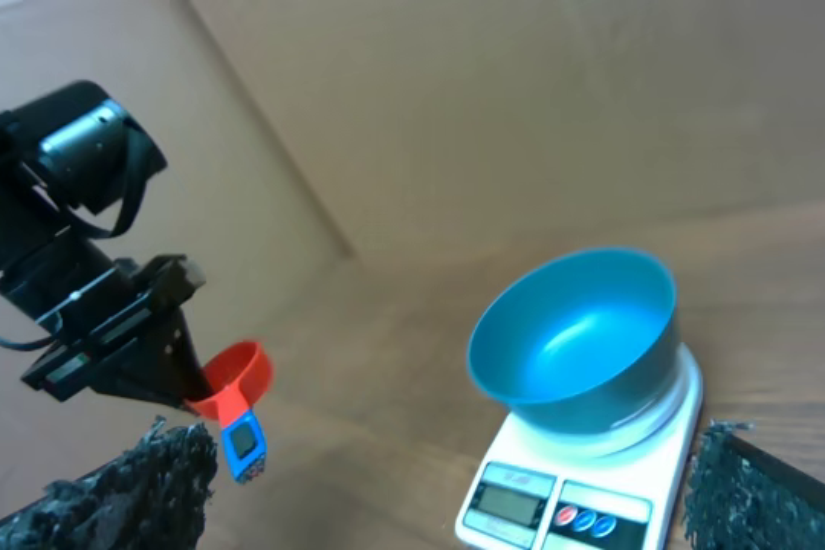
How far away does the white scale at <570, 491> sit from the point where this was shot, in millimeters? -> 353 mm.
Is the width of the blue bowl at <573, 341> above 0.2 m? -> No.
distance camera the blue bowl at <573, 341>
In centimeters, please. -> 44.4 cm.
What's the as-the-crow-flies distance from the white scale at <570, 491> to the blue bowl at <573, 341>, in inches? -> 5.2 in.
